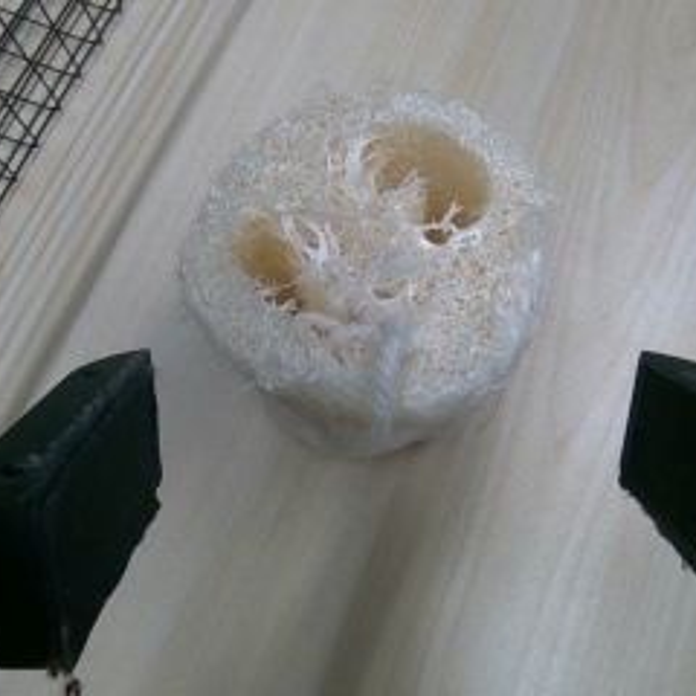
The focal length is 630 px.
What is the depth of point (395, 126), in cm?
11.1
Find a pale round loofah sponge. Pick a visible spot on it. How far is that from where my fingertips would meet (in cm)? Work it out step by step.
Where the fingertips would meet: at (393, 384), depth ≈ 11.2 cm
Pale round loofah sponge: at (361, 274), depth ≈ 9.8 cm
Forward = object depth − fingertip depth = 9.8 − 11.2 = -1.4 cm
Right of the fingertips ≈ -0.6 cm
Down from the fingertips ≈ -1.8 cm
Total distance = √(forward² + right² + down²) = √((-1.4)² + (-0.6)² + (-1.8)²) = 2.4 cm
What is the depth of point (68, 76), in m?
0.201
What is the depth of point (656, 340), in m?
0.177
